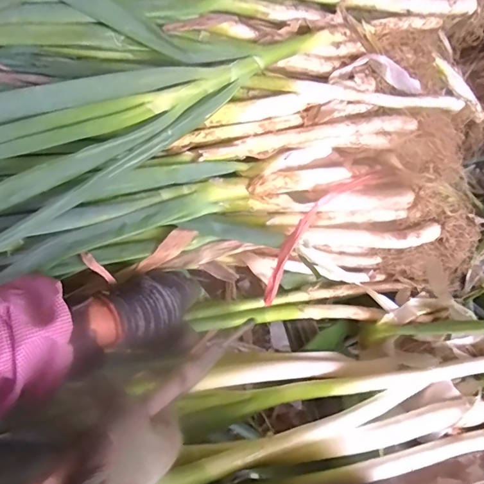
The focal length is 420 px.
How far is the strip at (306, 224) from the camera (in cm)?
51.0
